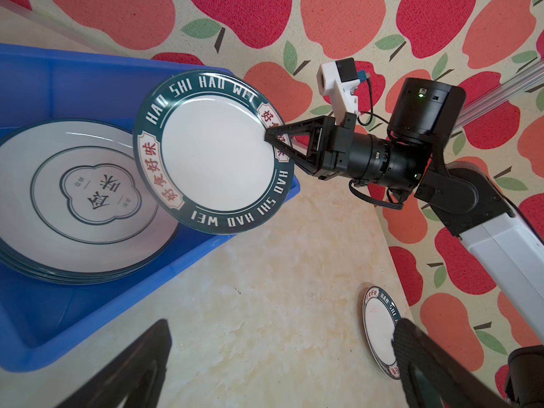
Suppose the image is cut in two down the middle and only the left piece is saved. Is the part of the blue bin at (21, 85) in the saved piece?
Answer:
yes
Which way, left or right, is the correct direction to pan the camera to centre the blue bin at (21, 85)?
Answer:
left
